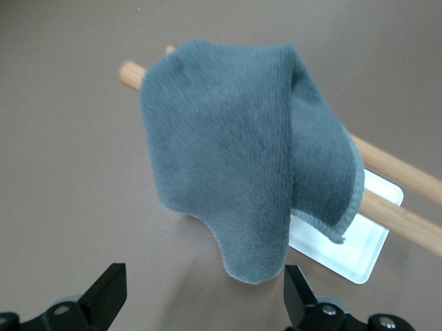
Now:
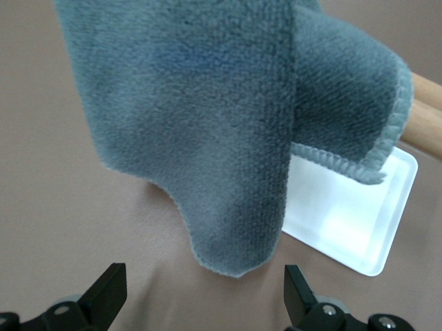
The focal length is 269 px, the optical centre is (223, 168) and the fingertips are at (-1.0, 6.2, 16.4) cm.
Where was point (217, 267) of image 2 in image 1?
[242, 278]
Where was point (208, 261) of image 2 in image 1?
[235, 274]
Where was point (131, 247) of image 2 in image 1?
[171, 256]
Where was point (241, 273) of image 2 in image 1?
[258, 282]
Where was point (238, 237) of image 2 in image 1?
[256, 263]
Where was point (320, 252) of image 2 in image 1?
[320, 264]
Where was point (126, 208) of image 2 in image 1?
[171, 226]
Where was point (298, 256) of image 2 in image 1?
[302, 265]
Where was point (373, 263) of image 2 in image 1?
[361, 273]
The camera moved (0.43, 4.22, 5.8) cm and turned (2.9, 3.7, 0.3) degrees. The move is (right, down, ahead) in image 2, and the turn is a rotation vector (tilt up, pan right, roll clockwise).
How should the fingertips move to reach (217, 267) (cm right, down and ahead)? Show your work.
Same point in image 1: (242, 278)
Lens distortion: small
Corrected for the turn = (242, 278) rotated by (-2.9, -3.7, -0.3) degrees = (225, 294)
Disparity in y = 294 - 267 = 27 px
Pixels from centre = 294 - 168 = 126 px
Depth = (focal length * move down - pixels from centre * move ahead) / disparity = (269 * 4.22 - 126 * 5.8) / 27 = (1135.18 - 730.8) / 27 = 404.38 / 27 = 15.0 cm
Right of the camera = (x - centre x) * depth / focal length = (217 - 223) * 15.0 / 269 = -0.3 cm
Down from the camera = (y - centre y) * depth / focal length = (267 - 168) * 15.0 / 269 = 5.5 cm
Offset = (right, down, depth) - fingertips = (-0.3, 5.5, 15.0) - (-1.0, 6.2, 16.4) = (0.7, -0.7, -1.4) cm
Would closing now pinch that exact spot? yes
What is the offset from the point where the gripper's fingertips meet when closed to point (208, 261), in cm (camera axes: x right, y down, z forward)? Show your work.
Same point in image 1: (235, 274)
Lens distortion: small
Corrected for the turn = (235, 274) rotated by (-2.9, -3.7, -0.3) degrees = (218, 290)
Disparity in y = 290 - 261 = 29 px
Pixels from centre = 290 - 168 = 122 px
Depth = (focal length * move down - pixels from centre * move ahead) / disparity = (269 * 4.22 - 122 * 5.8) / 29 = (1135.18 - 707.6) / 29 = 427.58 / 29 = 14.7 cm
Right of the camera = (x - centre x) * depth / focal length = (208 - 223) * 14.7 / 269 = -0.8 cm
Down from the camera = (y - centre y) * depth / focal length = (261 - 168) * 14.7 / 269 = 5.1 cm
Offset = (right, down, depth) - fingertips = (-0.8, 5.1, 14.7) - (-1.0, 6.2, 16.4) = (0.2, -1.1, -1.7) cm
Would closing now pinch that exact spot? maybe
